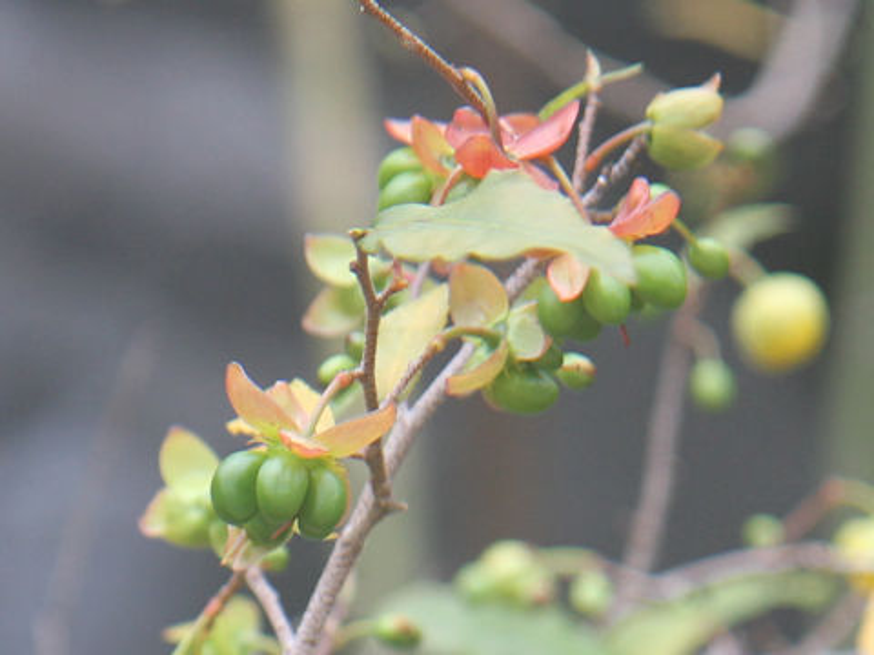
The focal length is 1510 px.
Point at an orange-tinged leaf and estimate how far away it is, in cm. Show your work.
Location: (408, 335)
Opposite edges: (377, 392), (443, 284)
Apparent span = √((443 − 377)² + (392 − 284)²) = 127 px
Real span ≈ 1.6 cm
Distance = focal length × real span / apparent span = 1510 × 1.6 / 127 = 19.0 cm
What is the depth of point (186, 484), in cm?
21.1
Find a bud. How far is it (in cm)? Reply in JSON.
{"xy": [689, 106], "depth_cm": 19.7}
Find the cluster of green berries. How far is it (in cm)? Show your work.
Location: (279, 493)
Opposite edges: (210, 488), (346, 501)
Apparent span = √((346 − 210)² + (501 − 488)²) = 137 px
Real span ≈ 1.6 cm
Distance = focal length × real span / apparent span = 1510 × 1.6 / 137 = 17.6 cm
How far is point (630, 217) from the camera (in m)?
0.181
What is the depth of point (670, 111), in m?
0.198
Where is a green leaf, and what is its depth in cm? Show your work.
Location: (499, 228)
Opposite edges: (377, 222), (627, 246)
Apparent span = √((627 − 377)² + (246 − 222)²) = 251 px
Real span ≈ 2.7 cm
Distance = focal length × real span / apparent span = 1510 × 2.7 / 251 = 16.2 cm
